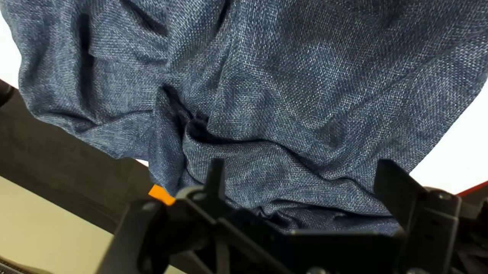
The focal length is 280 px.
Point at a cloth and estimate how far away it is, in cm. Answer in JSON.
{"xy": [302, 88], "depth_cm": 35.2}
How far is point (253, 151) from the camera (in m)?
0.427
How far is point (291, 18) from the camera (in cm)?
31.0
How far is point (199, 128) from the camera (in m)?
0.420
